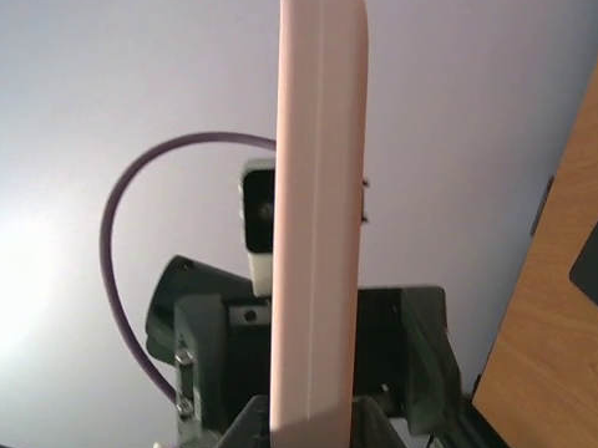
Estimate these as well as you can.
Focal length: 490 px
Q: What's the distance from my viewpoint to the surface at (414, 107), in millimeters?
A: Roughly 682 millimetres
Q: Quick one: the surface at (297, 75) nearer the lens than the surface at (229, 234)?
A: Yes
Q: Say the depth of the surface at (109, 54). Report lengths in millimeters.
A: Roughly 687 millimetres
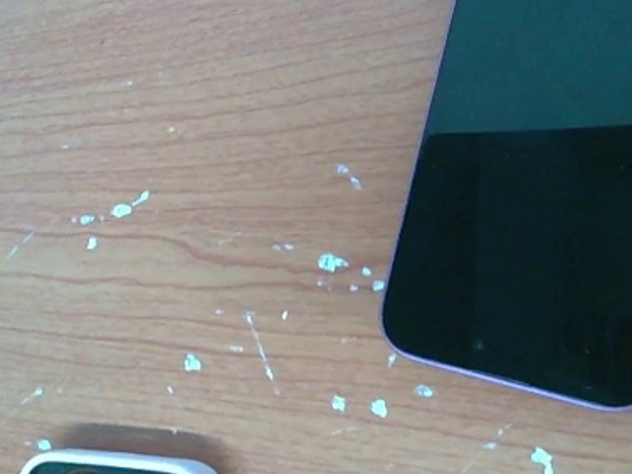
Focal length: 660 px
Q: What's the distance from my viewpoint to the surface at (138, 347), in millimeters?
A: Roughly 220 millimetres
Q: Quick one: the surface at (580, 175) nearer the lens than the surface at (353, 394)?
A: Yes
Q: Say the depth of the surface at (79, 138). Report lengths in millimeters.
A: Roughly 246 millimetres
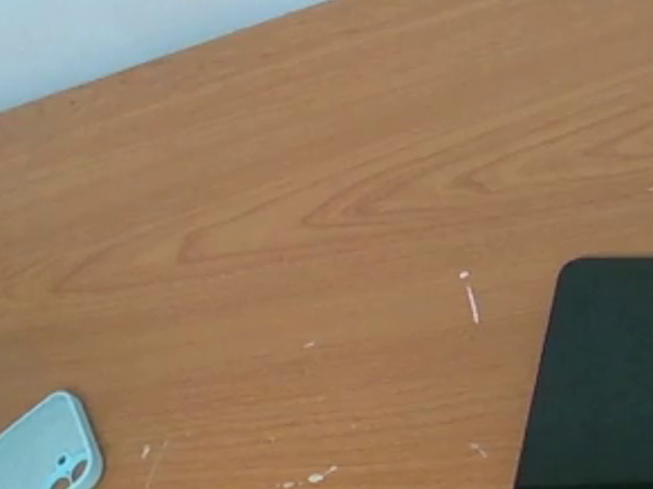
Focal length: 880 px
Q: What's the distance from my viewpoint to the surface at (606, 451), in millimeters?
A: Roughly 365 millimetres
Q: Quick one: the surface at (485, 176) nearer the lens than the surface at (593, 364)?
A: No
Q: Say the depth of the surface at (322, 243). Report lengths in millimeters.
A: Roughly 522 millimetres
